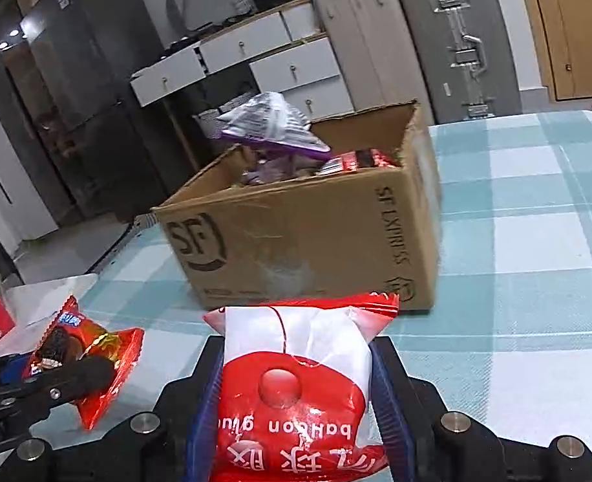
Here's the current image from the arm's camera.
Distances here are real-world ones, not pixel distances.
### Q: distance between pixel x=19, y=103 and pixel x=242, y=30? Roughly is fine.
7 ft

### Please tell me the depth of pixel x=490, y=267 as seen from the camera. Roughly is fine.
1 ft

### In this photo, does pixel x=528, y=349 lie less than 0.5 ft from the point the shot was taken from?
nope

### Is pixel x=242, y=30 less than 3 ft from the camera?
nope

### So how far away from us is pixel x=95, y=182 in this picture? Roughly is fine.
8 ft

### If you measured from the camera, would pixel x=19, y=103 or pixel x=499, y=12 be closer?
pixel x=499, y=12

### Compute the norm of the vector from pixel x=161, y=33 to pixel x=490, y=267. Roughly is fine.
8 ft

